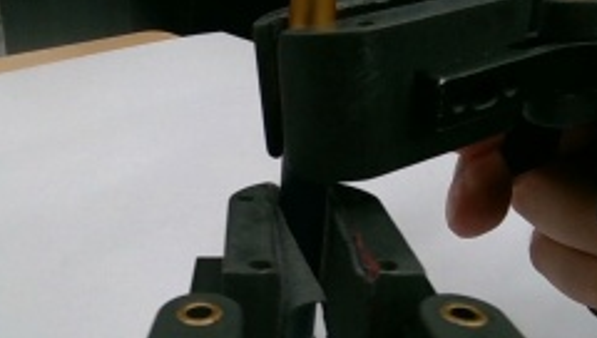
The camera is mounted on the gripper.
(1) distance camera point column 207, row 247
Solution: It's 0.27 metres away.
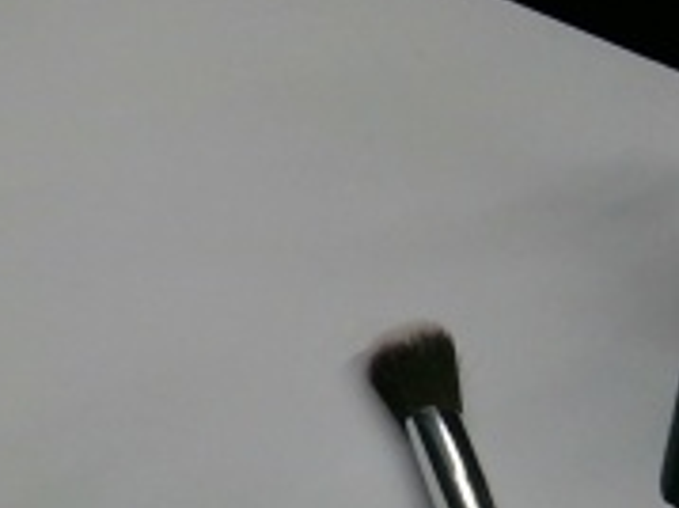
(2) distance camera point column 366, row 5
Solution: It's 0.48 metres away.
